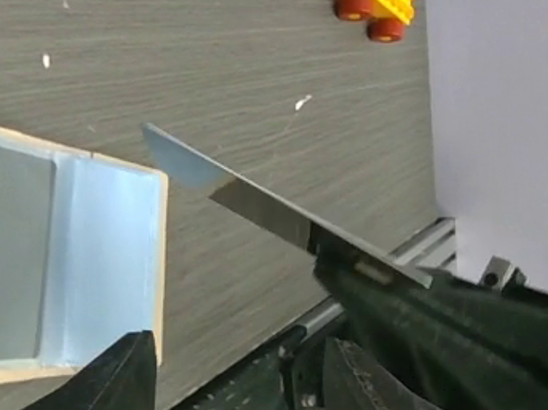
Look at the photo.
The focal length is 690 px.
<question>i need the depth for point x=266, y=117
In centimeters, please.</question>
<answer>46.3</answer>
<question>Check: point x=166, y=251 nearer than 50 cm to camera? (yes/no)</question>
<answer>yes</answer>
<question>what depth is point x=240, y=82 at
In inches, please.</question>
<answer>17.2</answer>
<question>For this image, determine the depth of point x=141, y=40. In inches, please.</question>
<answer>14.1</answer>
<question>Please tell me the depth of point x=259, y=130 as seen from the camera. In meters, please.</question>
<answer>0.457</answer>
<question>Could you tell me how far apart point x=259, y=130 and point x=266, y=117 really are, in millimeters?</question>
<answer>11</answer>
